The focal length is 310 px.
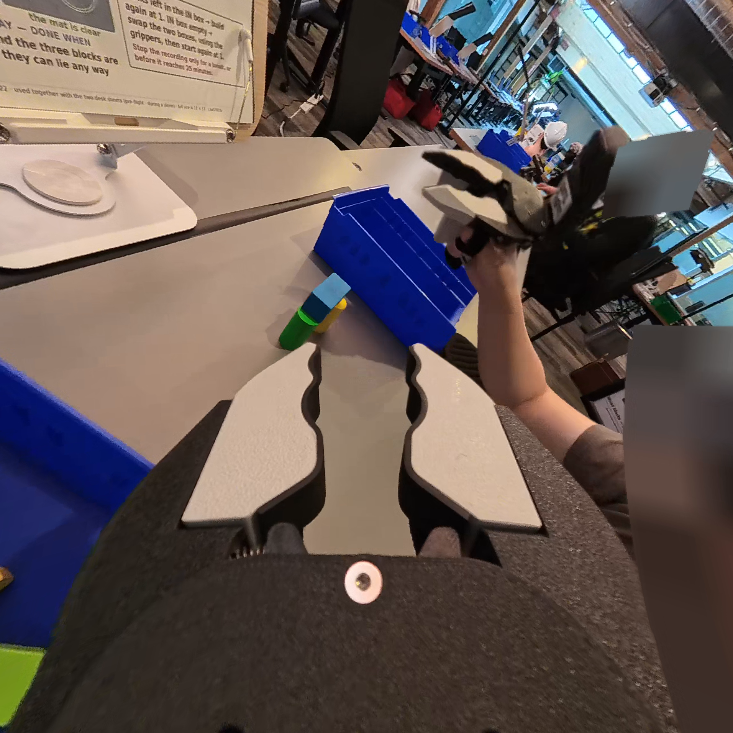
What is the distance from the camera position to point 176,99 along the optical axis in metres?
0.278

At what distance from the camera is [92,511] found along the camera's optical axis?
0.232 m

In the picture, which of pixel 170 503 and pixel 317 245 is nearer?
pixel 170 503

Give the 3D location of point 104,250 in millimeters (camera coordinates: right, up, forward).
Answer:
(-285, 125, 336)

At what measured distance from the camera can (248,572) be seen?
50mm

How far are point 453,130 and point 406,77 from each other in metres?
4.354

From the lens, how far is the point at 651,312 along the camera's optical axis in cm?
364.0

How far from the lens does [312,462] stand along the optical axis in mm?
74

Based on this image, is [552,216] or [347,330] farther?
[347,330]

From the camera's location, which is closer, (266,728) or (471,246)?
(266,728)

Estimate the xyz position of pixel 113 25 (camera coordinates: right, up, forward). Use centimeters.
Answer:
(-18.1, 24.4, 22.1)

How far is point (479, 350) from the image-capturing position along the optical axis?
0.509 m

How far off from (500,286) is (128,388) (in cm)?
43.0

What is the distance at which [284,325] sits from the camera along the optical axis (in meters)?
0.426

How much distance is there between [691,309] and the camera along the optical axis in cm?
465.1

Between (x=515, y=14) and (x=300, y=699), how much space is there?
768.1 centimetres

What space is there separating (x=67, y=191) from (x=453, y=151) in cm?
41.2

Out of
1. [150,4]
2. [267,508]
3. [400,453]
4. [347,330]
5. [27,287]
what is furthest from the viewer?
[347,330]

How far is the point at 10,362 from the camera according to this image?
0.813 feet

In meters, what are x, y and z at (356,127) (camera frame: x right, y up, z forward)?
(-0.044, 1.065, 1.379)

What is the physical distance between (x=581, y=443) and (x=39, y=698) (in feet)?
1.734

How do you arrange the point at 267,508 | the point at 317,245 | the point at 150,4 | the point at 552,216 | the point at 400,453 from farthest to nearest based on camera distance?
the point at 317,245
the point at 400,453
the point at 552,216
the point at 150,4
the point at 267,508

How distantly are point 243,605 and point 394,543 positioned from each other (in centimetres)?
36.1
